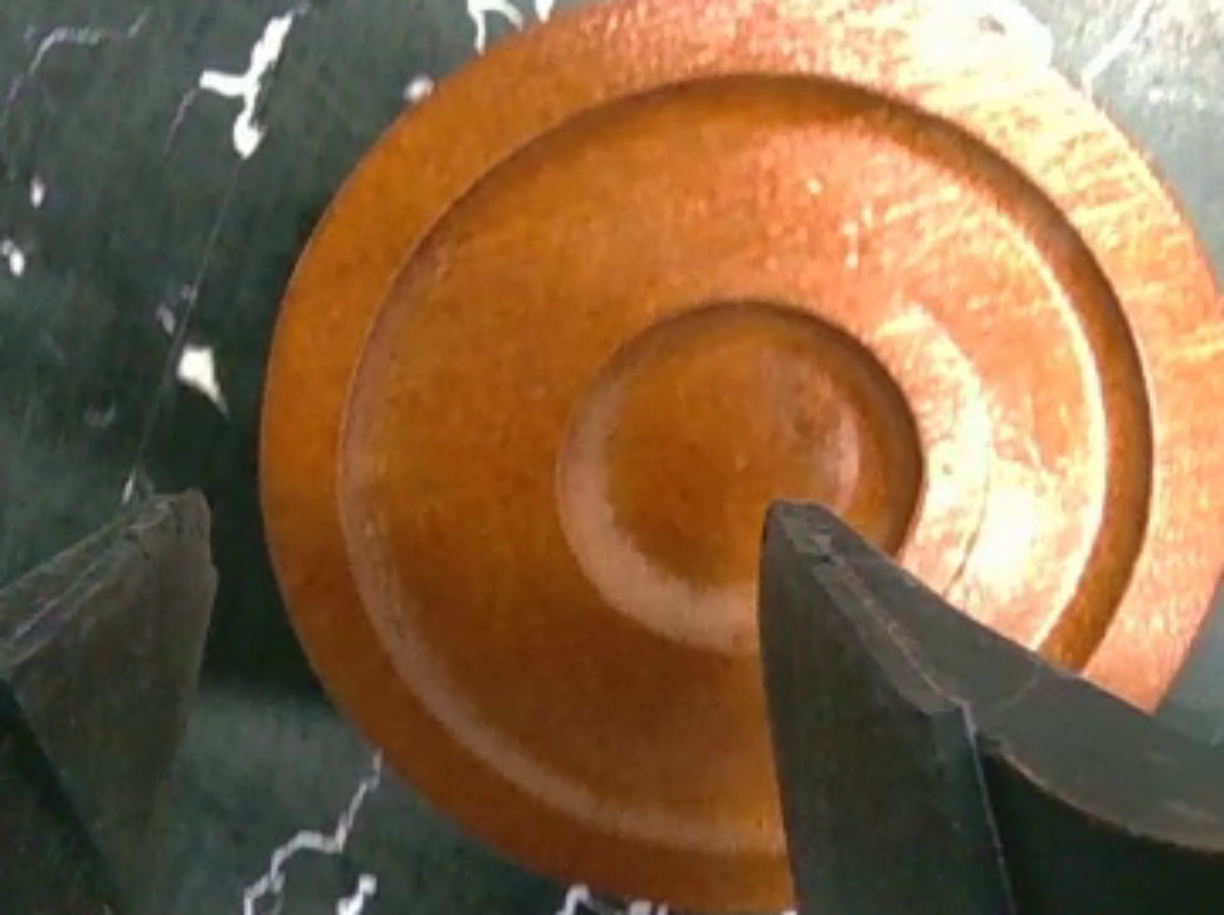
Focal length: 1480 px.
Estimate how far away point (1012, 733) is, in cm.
8.6
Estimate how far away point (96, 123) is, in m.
0.171
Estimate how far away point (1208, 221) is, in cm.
16.7
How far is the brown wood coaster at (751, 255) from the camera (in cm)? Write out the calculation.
Physical size ~ 10.8 cm
Edge pixels: (313, 657), (1161, 186)
Size in the image = sqrt((1161 - 313)**2 + (657 - 186)**2) = 970 px
Depth = focal length * physical size / size in the image = 1480 * 10.8 / 970 = 16.5 cm
